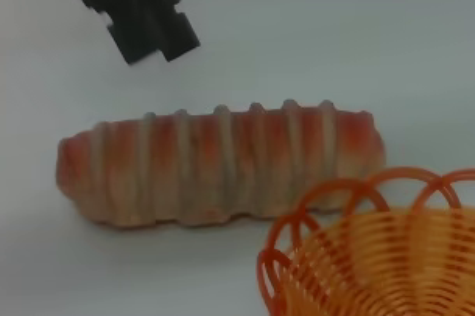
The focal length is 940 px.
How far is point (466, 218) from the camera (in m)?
0.354
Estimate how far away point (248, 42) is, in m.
0.614
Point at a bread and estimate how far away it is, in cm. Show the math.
Position in the image: (220, 164)
Opposite edges: (56, 183), (383, 148)
Span in the image = sqrt((383 - 56)^2 + (183 - 148)^2) = 329 px
Real span ≈ 14.4 cm
Depth = focal length * real span / span in the image = 940 * 14.4 / 329 = 41.1 cm
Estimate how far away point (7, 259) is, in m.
0.393
